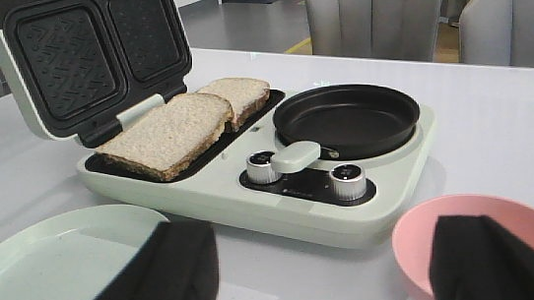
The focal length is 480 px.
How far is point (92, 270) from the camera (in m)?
0.445
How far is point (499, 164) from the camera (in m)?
0.566
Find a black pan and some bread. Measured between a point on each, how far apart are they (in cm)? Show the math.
Black pan: pixel (358, 121), depth ≈ 56.9 cm
Bread: pixel (175, 131), depth ≈ 53.1 cm
Gap in the image plane ≈ 20.3 cm
Depth gap = 56.9 − 53.1 = 3.8 cm
Distance = √(gap in the image plane² + depth gap²) = √(20.3² + 3.8²) = 20.7 cm
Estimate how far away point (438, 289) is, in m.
0.102
